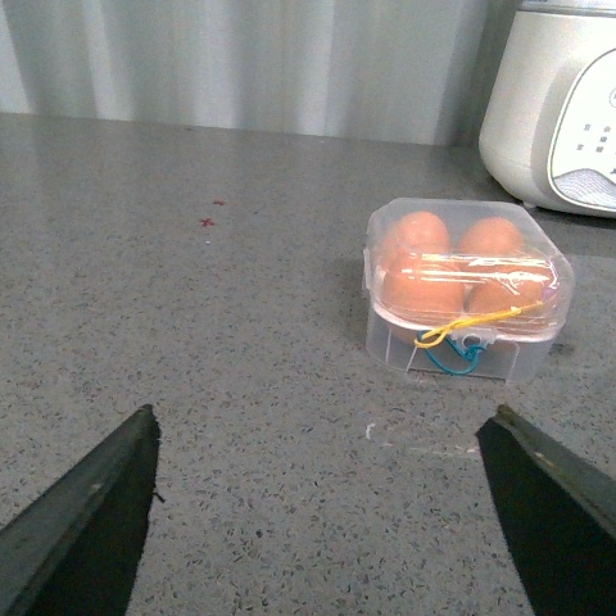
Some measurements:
Q1. Along the approach direction, how far is the egg seen at (422, 291) past the fingertips?
A1. 14.7 centimeters in the pointing direction.

Q2. Estimate the left/right move needed to align the gripper with the egg seen at (422, 291).
A2. I'd say 6.6 centimeters to the right.

Q3. Which side of the fingers is the box seen at (469, 285) on, and how far over?
A3. Something like 9.0 centimeters to the right.

Q4. How far ahead along the tool axis is the appliance seen at (583, 135) from the TCP?
A4. 36.5 centimeters.

Q5. remaining TCP advance to the box seen at (469, 285)?
A5. Around 15.3 centimeters to go.

